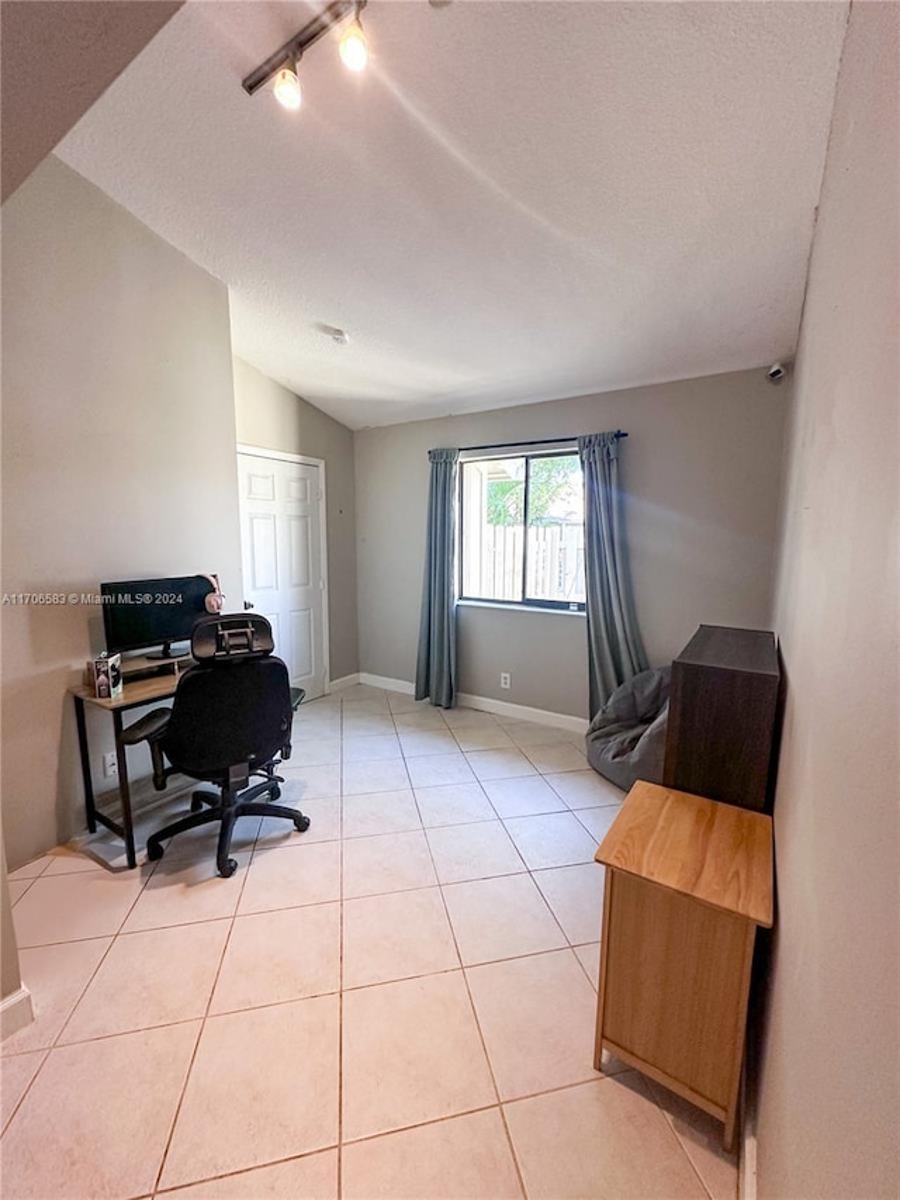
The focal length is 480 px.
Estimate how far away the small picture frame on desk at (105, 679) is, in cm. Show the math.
Edges: (104, 653), (104, 699)
Real size: about 20.6 cm
Apparent size = 699 - 653 = 46 px
Distance from the camera = focal length * real size / apparent size = 480 * 20.6 / 46 = 215.0 cm
